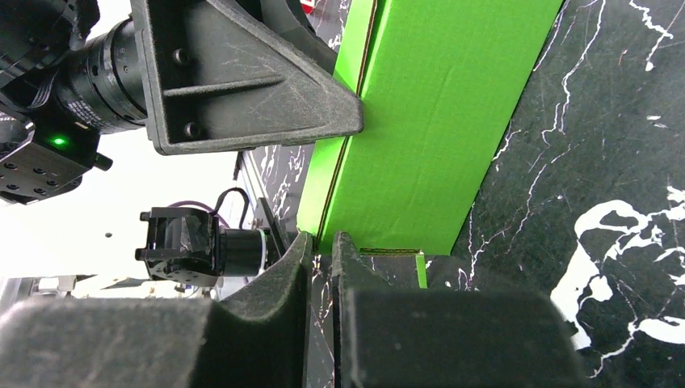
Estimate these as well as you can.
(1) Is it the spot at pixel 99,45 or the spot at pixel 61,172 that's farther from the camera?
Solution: The spot at pixel 61,172
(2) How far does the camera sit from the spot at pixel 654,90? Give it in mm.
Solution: 113 millimeters
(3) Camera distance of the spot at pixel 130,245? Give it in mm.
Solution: 392 millimeters
